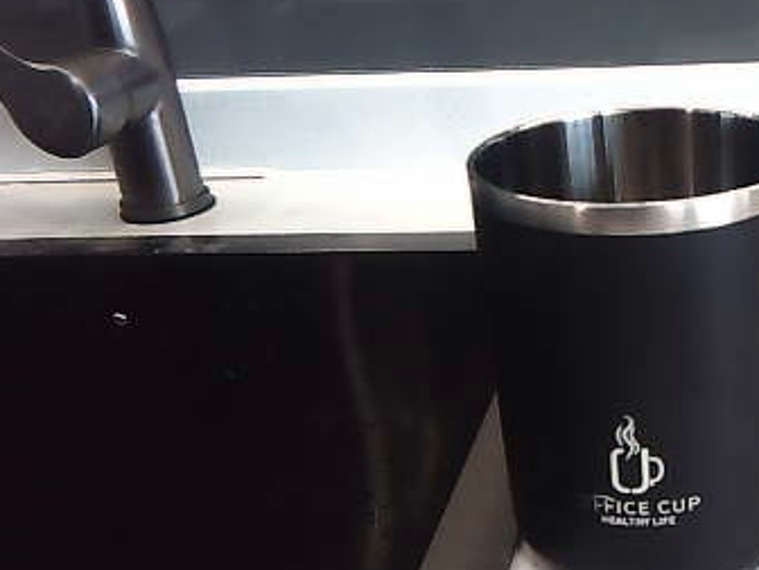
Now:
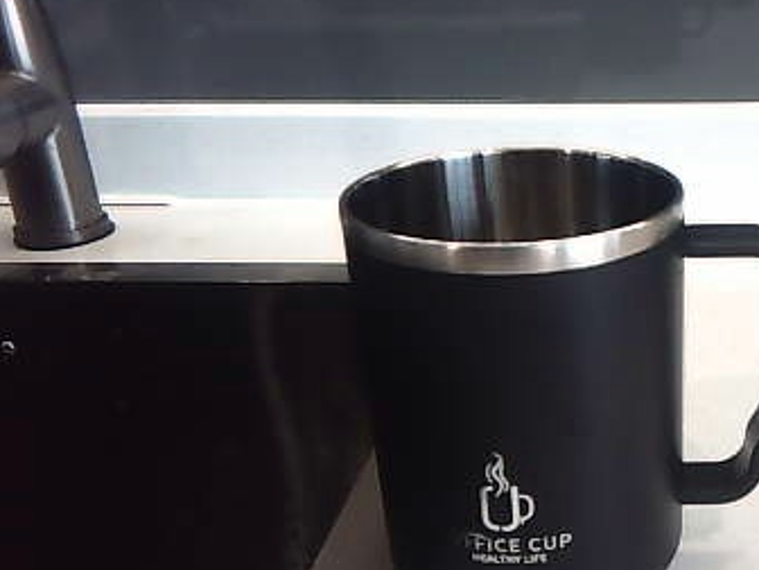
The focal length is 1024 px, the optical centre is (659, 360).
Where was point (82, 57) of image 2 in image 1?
[181, 33]
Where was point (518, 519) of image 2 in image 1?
[648, 481]
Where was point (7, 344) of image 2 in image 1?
[119, 316]
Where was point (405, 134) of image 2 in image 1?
[494, 101]
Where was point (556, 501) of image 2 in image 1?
[686, 463]
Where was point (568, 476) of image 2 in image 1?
[697, 439]
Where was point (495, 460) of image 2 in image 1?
[626, 422]
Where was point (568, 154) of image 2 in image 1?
[689, 114]
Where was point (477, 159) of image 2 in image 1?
[597, 120]
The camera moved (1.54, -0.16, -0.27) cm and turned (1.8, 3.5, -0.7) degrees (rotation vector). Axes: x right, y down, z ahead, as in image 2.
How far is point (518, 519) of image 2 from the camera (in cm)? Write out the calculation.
Match in image 1: (648, 481)
Lens distortion: small
Corrected for the turn = (648, 481) rotated by (-1.8, -3.5, 0.7) degrees = (583, 514)
Shift in x = 583 - 518 = 65 px
Pixels from centre = 583 - 659 = -76 px
Depth = (focal length * move right - pixels from centre * move ahead) / shift = (1024 * 1.54 - (-76) * (-0.27)) / 65 = (1576.96 - 20.52) / 65 = 1556.44 / 65 = 23.9 cm
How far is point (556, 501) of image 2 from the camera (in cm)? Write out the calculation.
Match in image 1: (686, 463)
Lens distortion: small
Corrected for the turn = (686, 463) rotated by (-1.8, -3.5, 0.7) degrees = (622, 496)
Shift in x = 622 - 556 = 66 px
Pixels from centre = 622 - 659 = -37 px
Depth = (focal length * move right - pixels from centre * move ahead) / shift = (1024 * 1.54 - (-37) * (-0.27)) / 66 = (1576.96 - 9.99) / 66 = 1566.97 / 66 = 23.7 cm
